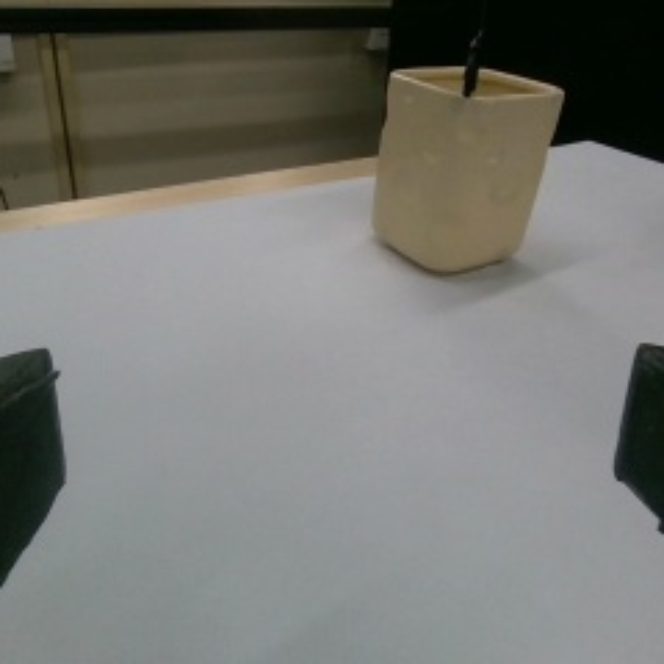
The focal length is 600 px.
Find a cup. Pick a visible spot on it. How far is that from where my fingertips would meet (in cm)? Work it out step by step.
Where the fingertips would meet: at (331, 372), depth ~ 11.4 cm
Cup: at (463, 145), depth ~ 32.7 cm
Ahead = object depth - fingertip depth = 32.7 - 11.4 = 21.3 cm
Right of the fingertips ~ 9.0 cm
Down from the fingertips ~ -11.0 cm
Distance = sqrt(ahead**2 + right**2 + down**2) = sqrt(21.3**2 + 9.0**2 + (-11.0)**2) = 25.6 cm
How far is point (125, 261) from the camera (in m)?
0.373
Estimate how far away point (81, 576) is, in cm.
19.1
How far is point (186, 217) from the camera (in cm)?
43.5
